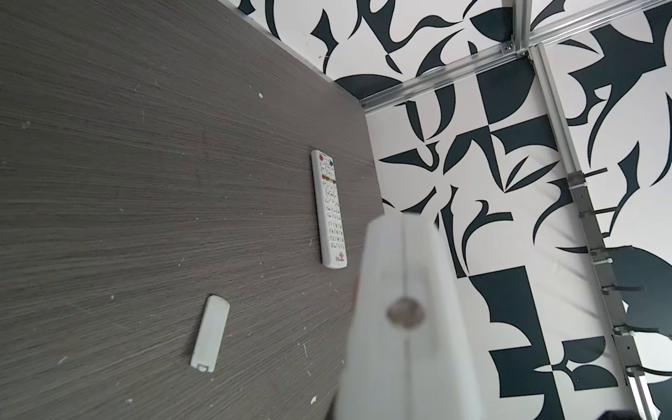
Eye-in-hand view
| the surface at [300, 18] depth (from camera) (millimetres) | 561 |
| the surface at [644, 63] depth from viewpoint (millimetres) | 579 |
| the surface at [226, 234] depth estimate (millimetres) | 386 |
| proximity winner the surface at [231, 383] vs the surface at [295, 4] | surface at [231, 383] |
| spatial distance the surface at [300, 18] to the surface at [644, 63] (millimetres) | 727 |
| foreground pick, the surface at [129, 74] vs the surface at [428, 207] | surface at [129, 74] |
